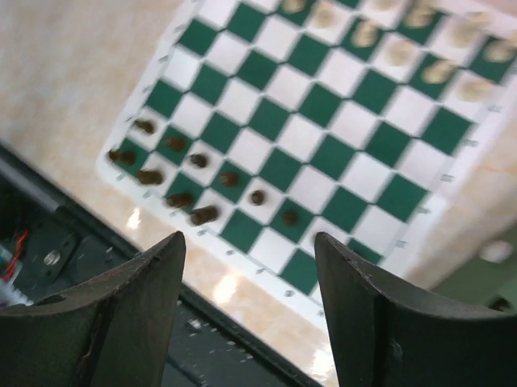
Input: Give the distance from the end effector fingertips to the board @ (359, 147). (Unit: centimeters) Digits only.
Output: 19.8
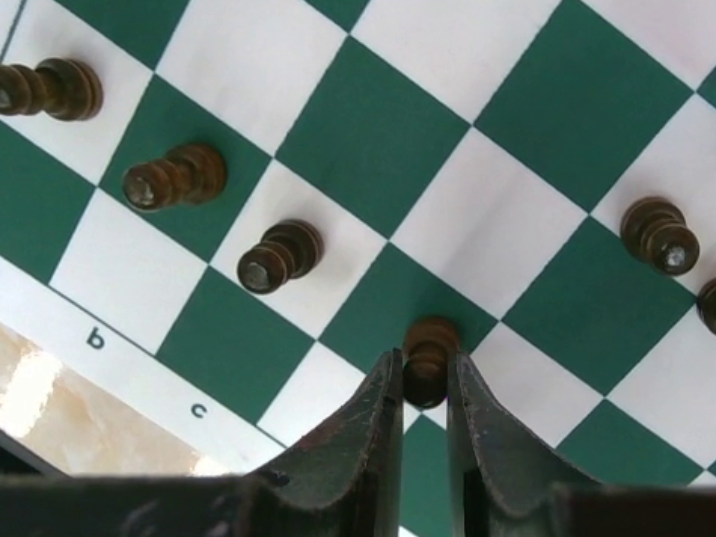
Input: Give the distance from the end effector fingertips to the dark brown pawn @ (62, 89). (Unit: centimeters) Digits only.
Output: 11.3
